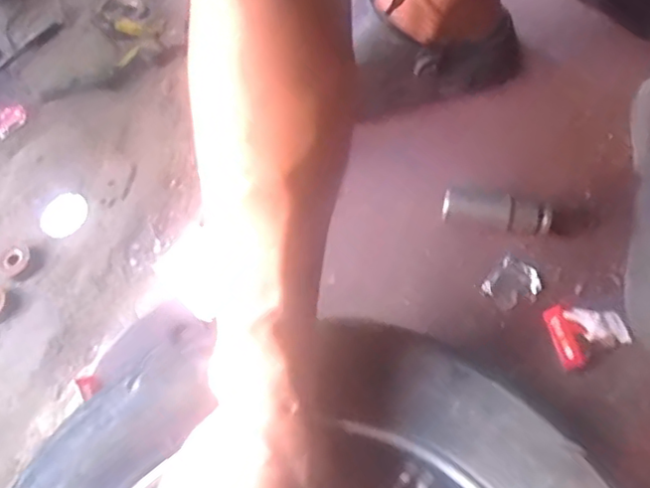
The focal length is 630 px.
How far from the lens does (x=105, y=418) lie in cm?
35.5

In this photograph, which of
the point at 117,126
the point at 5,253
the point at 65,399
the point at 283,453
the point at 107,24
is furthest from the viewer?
the point at 107,24

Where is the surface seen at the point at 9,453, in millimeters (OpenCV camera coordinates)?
(-231, 154, 457)

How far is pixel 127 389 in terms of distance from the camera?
36.3cm

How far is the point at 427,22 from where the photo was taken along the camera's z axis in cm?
48.4

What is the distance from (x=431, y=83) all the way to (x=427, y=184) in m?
0.09

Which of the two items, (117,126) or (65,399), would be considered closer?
(65,399)

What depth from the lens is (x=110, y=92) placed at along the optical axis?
0.63 metres

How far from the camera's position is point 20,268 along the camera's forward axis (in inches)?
20.50

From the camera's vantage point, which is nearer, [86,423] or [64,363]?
[86,423]

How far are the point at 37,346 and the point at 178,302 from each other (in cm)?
12.0

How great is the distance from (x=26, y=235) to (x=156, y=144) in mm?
138

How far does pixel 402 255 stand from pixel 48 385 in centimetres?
29.2

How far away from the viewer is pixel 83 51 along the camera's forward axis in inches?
27.23

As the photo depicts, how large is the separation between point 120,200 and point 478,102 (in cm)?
32.3

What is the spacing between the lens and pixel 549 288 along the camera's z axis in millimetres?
490

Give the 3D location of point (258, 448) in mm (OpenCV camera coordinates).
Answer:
(-36, 110, 339)

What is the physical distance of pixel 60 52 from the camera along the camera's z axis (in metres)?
0.68

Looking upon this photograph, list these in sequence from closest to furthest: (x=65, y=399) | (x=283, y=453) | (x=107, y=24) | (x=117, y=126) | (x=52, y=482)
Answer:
(x=283, y=453) → (x=52, y=482) → (x=65, y=399) → (x=117, y=126) → (x=107, y=24)

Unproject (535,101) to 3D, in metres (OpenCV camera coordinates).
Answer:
(0.184, -0.125, 0.561)

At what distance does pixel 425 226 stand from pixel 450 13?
16.6cm

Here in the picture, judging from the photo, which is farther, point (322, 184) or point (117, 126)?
point (117, 126)

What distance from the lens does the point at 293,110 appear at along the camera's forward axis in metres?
0.29
